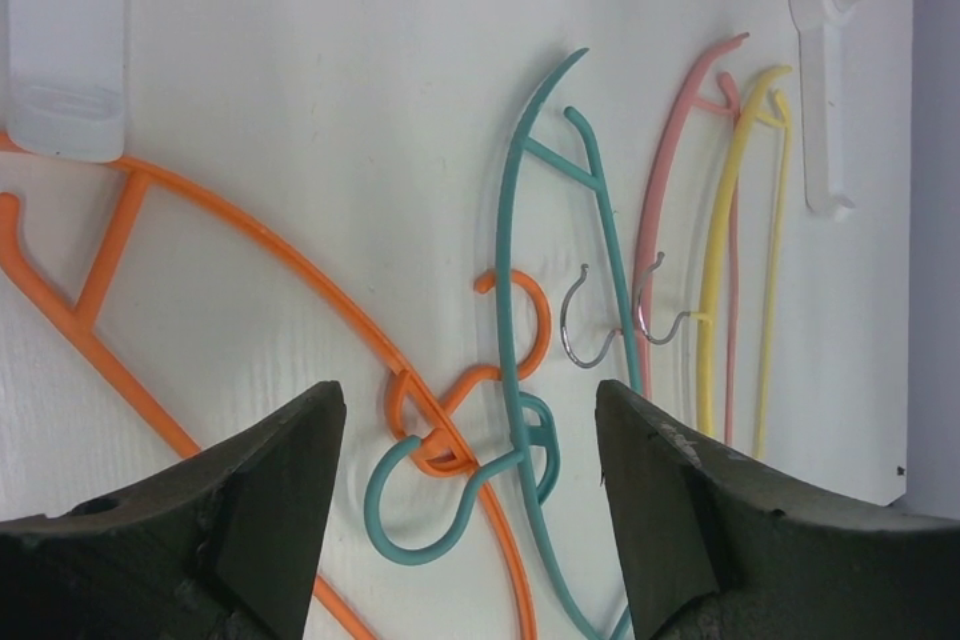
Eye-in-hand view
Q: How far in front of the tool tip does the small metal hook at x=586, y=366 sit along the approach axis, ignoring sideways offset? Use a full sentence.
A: The approach-axis offset between the TCP and the small metal hook at x=586, y=366 is 11.2 centimeters.
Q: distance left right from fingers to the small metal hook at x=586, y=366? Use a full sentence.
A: The lateral offset of the small metal hook at x=586, y=366 from the gripper fingertips is 6.7 centimeters right.
